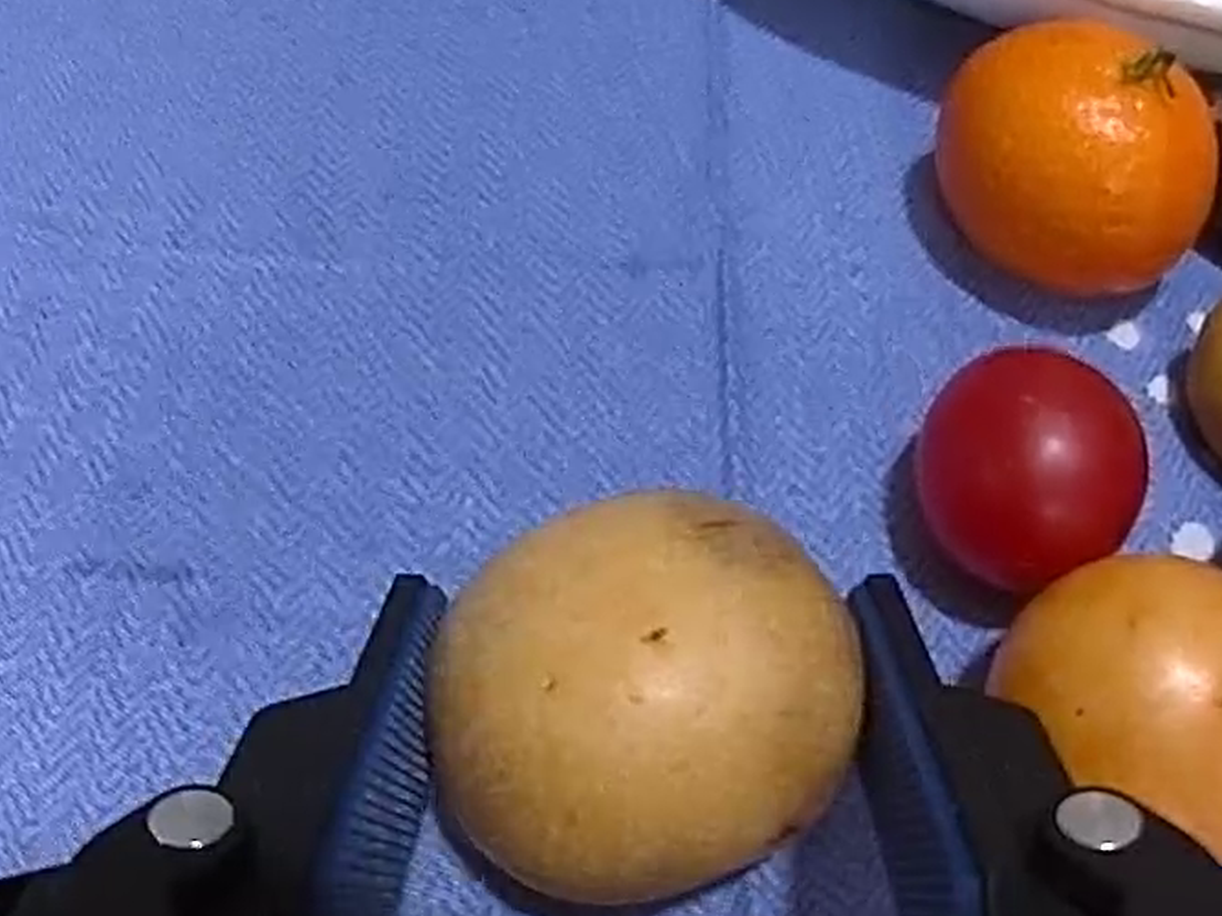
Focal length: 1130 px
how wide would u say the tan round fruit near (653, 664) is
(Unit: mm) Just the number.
42
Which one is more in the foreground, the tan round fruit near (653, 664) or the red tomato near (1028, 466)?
tan round fruit
